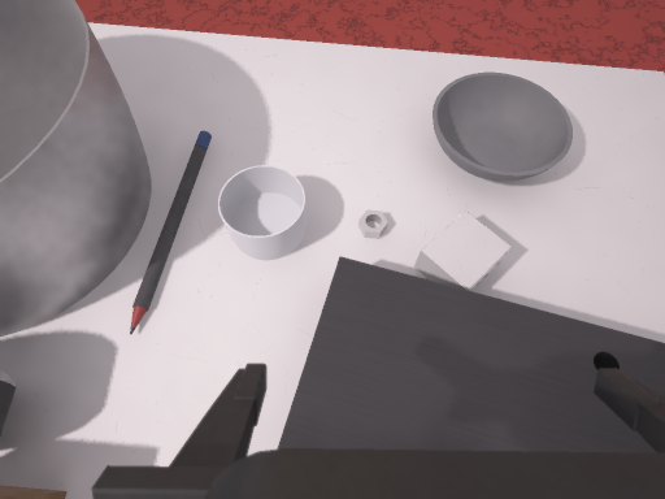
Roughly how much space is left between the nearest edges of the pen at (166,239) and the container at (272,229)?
Approx. 1.3 inches
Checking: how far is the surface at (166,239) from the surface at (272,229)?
Approx. 2.6 inches
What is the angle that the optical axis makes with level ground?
Approx. 63°
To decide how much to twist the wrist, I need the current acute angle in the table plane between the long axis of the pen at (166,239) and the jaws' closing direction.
Approx. 82°
